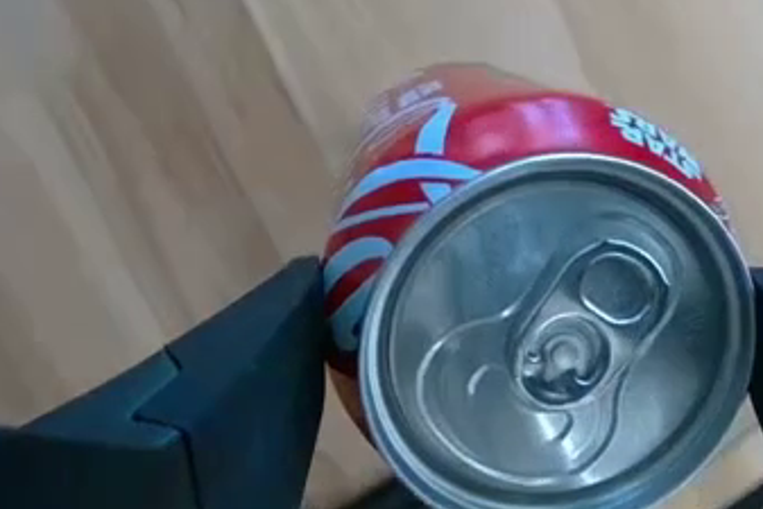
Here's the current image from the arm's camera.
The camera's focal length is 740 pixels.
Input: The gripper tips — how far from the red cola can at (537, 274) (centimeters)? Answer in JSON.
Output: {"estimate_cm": 1.9}
